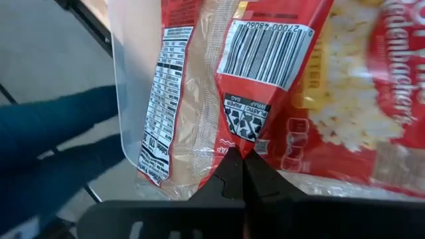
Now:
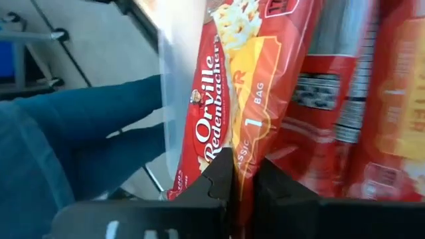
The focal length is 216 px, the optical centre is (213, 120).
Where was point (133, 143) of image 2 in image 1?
[72, 160]
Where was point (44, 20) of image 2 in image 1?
out of view
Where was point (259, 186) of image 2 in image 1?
on the gripper
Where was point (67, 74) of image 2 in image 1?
out of view
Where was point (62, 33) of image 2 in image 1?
out of view
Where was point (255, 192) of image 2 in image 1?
on the gripper
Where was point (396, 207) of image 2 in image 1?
on the gripper
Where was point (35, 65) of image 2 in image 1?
out of view
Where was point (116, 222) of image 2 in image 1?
on the gripper
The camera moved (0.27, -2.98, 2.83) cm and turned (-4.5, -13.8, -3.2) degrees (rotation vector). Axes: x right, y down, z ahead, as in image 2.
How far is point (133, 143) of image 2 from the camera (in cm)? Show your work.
Match in image 1: (72, 160)
Lens distortion: small
Without the rotation = (72, 160) rotated by (4.5, 13.8, 3.2) degrees = (137, 134)
Parallax in y = 134 - 143 = -9 px, too small to triangulate
Depth by eye ~ 76.9 cm
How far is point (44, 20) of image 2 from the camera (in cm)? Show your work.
Match in image 1: out of view, so can't triangulate
Depth by eye ~ 223.3 cm
